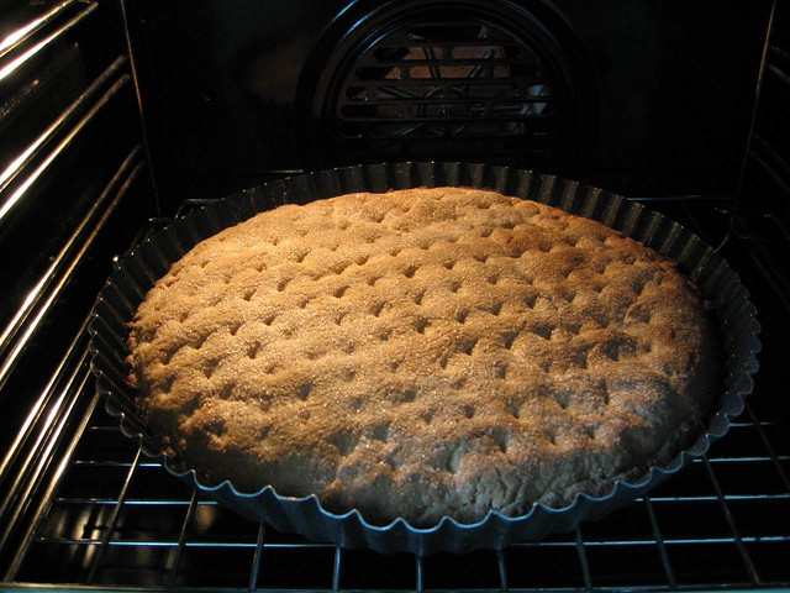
The distance between the lens and the golden brown crust is fifty-seven centimetres.
The longest measurement of the golden brown crust is around twenty-seven centimetres.
Measured along its longest side, the fan grille is about thirteen centimetres.
